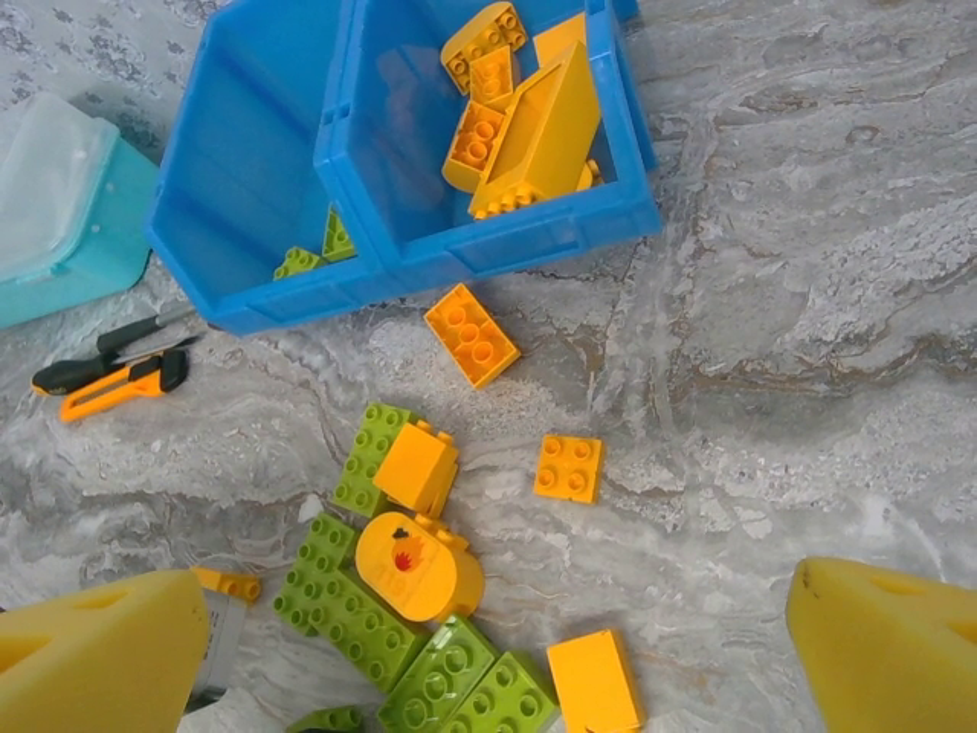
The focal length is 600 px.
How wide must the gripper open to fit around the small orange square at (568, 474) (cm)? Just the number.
3.1
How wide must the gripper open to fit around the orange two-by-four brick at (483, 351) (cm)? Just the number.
3.0
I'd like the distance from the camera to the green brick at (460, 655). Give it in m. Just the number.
0.285
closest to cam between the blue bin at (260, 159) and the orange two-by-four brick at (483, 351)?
orange two-by-four brick
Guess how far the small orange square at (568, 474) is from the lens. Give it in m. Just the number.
0.298
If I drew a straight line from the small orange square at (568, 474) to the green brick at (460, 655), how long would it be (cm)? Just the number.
10.1
